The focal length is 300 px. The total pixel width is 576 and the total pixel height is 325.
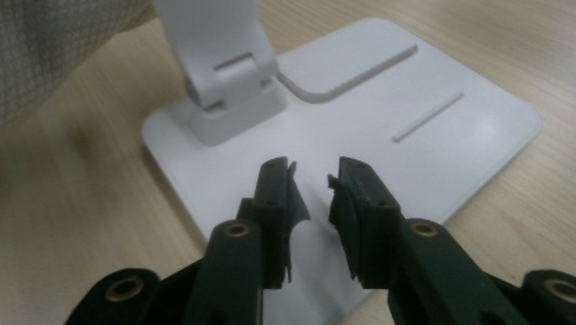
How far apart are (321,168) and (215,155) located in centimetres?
4.7

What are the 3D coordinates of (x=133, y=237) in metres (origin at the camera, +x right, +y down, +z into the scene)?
(-0.065, 0.031, 0.125)

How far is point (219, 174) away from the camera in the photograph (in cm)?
12.7

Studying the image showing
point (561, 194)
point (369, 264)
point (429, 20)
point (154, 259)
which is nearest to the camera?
point (369, 264)

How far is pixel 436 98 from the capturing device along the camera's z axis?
0.157 meters

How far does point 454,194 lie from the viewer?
12.5 centimetres

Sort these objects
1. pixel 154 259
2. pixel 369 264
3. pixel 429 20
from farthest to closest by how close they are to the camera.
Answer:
pixel 429 20 > pixel 154 259 > pixel 369 264

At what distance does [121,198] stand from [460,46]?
0.779 ft

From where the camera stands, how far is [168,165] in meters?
0.129

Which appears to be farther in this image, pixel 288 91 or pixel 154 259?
pixel 288 91

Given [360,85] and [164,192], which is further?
[360,85]

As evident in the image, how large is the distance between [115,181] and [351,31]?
6.18 inches

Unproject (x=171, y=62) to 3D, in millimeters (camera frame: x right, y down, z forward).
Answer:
(-78, -67, 200)

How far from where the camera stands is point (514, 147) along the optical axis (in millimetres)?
141

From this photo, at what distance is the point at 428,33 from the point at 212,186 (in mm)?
201

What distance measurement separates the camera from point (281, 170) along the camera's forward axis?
0.087 meters

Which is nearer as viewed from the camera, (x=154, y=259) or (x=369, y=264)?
(x=369, y=264)

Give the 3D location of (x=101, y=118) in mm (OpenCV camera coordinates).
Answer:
(-105, -25, 167)

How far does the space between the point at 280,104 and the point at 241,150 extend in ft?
0.100

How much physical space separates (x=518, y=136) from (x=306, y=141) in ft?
0.337

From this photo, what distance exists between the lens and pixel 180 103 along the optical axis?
0.489 ft

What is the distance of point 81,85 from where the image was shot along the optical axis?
185mm

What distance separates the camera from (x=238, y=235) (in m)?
0.063
